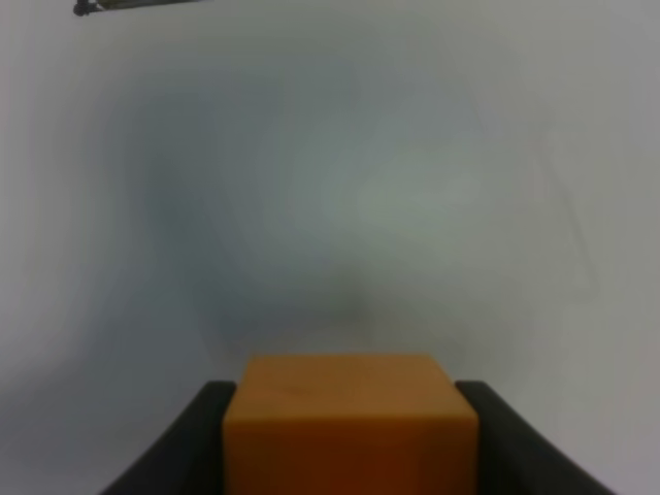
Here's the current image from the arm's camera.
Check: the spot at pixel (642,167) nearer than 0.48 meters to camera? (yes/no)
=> yes
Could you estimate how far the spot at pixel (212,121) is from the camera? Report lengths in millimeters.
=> It's roughly 162 millimeters from the lens.
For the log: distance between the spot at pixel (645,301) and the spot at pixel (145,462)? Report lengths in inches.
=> Somewhere around 6.6 inches.
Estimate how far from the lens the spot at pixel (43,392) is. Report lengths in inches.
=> Depth: 6.1 inches.
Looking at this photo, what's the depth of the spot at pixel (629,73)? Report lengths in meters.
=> Around 0.194 meters.
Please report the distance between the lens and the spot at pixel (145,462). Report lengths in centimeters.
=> Around 8.8 centimeters.
